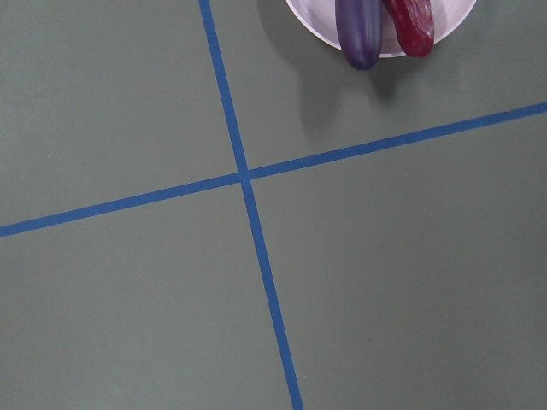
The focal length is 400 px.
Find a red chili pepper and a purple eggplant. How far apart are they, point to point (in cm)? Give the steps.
Red chili pepper: at (411, 14), depth ≈ 34.5 cm
Purple eggplant: at (357, 16), depth ≈ 33.5 cm
Difference across the image ≈ 5.0 cm
Depth difference = 34.5 - 33.5 = 1.0 cm
Straight-line distance = √(difference across the image² + depth difference²) = √(5.0² + 1.0²) = 5.1 cm
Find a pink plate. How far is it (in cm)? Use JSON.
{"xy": [314, 13], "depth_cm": 38.1}
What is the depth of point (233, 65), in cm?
38.6
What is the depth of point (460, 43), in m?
0.388
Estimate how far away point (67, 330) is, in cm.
38.1
